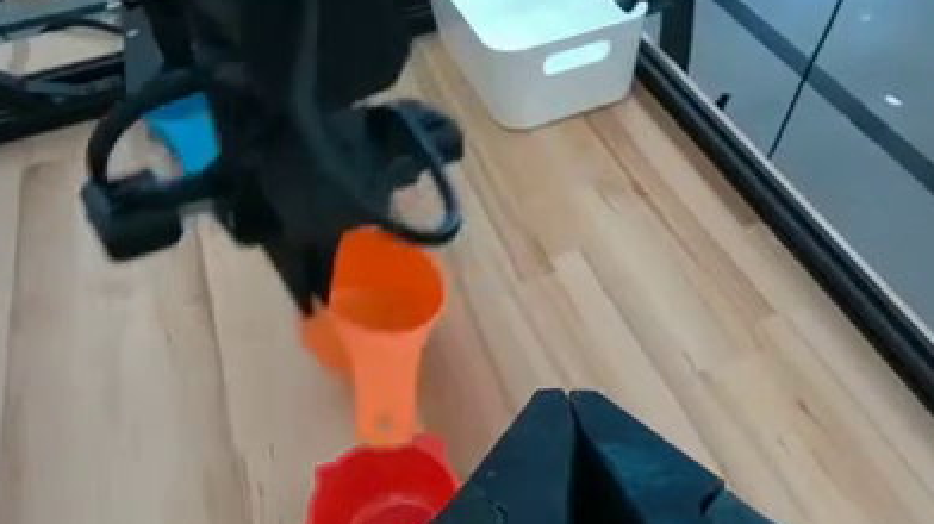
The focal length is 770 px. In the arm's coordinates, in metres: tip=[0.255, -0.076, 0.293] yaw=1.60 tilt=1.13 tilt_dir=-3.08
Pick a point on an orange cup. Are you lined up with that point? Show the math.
Orange cup: pixel (382, 348)
Spot straight below the gripper: below the picture
Error right in the picture ~ -0.088 m
Error up in the picture ~ 0.195 m
Picture right, in the arm's axes = (cos(yaw), sin(yaw)) = (cos(1.60), sin(1.60)) = (-0.029, 1.000)
Picture up, in the arm's axes = (-sin(yaw), cos(yaw)) = (-1.000, -0.029)
Move = error right * picture right + error up * picture up = -0.088 * (-0.029, 1.000) + 0.195 * (-1.000, -0.029) = (-0.192, -0.094) m
Goal = tip + move = (0.255, -0.076) + (-0.192, -0.094) = (0.063, -0.170) m
Length of the move = sqrt((-0.192)**2 + (-0.094)**2) = 0.214 m
Lined up (within 0.02 m)? 0.214 >= 0.02, so no
